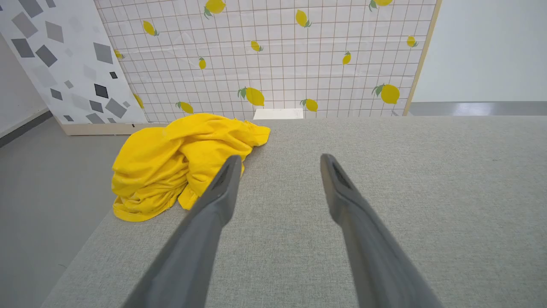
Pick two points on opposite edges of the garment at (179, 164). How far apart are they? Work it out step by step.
Physical span: about 23.2 cm
Endpoints: (112, 184), (267, 140)
Apparent span = sqrt((267 - 112)^2 + (184 - 140)^2) = 161 px
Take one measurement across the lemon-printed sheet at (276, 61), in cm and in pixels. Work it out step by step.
Physical span: about 125.1 cm
Endpoints: (120, 61), (419, 61)
Apparent span = 419 - 120 = 299 px
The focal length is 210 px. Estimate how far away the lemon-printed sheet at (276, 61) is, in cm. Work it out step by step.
Distance from the camera = focal length * physical span / apparent span = 210 * 125.1 / 299 = 87.9 cm
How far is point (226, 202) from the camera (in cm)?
8.4
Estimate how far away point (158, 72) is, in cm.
90.6
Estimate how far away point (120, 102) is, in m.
1.006
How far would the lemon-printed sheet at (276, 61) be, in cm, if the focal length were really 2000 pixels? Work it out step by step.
Distance from the camera = focal length * physical span / apparent span = 2000 * 125.1 / 299 = 836.8 cm
